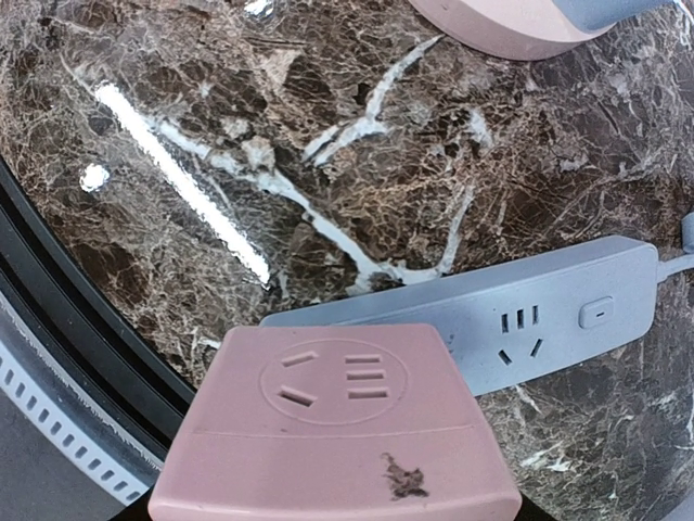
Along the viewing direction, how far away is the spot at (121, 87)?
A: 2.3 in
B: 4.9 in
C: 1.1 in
B
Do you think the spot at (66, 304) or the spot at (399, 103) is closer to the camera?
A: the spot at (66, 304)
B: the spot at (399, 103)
B
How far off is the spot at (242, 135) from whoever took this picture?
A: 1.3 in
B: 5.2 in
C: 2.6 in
B
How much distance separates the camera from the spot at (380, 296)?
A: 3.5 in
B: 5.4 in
B
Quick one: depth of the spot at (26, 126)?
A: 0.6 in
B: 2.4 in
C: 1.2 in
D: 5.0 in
D
